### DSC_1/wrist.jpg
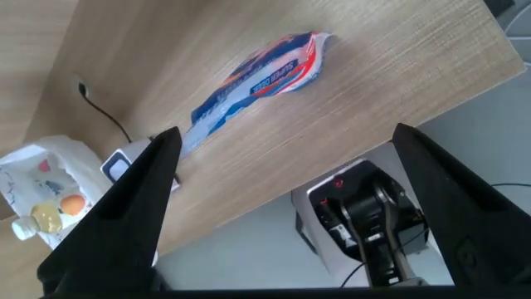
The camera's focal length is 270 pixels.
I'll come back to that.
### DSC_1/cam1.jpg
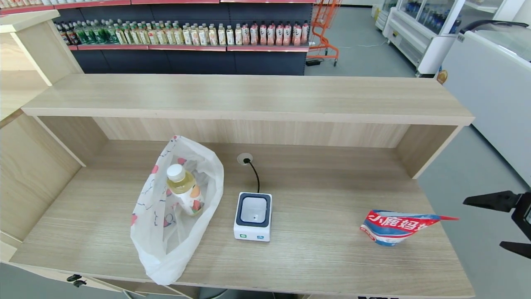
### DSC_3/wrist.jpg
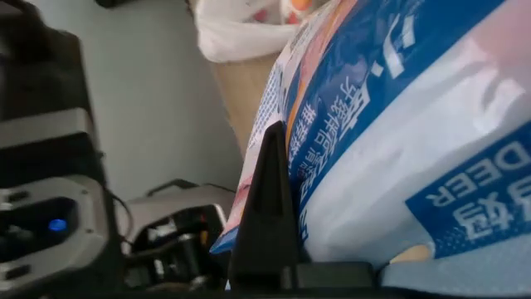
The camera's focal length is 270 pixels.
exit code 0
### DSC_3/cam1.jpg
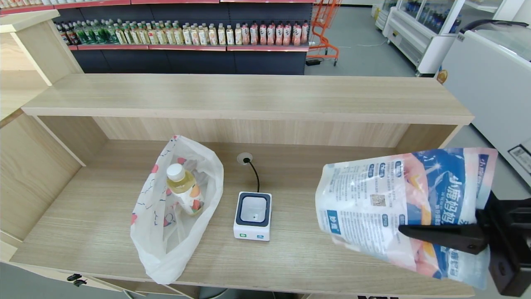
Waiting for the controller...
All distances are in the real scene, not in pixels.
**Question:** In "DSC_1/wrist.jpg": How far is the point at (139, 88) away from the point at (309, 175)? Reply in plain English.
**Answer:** Looks like 32.5cm.

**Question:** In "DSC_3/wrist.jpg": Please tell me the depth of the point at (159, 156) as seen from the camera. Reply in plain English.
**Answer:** 128.6cm from the camera.

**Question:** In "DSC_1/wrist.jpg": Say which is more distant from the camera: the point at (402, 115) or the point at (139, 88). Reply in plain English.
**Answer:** The point at (139, 88), it's more distant.

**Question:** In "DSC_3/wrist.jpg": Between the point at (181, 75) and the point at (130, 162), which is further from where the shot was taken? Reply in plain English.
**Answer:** Looks like the point at (181, 75).

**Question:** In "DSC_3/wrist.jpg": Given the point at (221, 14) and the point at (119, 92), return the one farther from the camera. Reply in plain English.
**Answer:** The more distant is the point at (119, 92).

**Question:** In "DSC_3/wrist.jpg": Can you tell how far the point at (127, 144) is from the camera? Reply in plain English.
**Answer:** The point at (127, 144) sits about 132.6cm away.

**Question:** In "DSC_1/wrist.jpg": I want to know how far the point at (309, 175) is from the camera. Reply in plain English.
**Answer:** It's 37.5cm away.

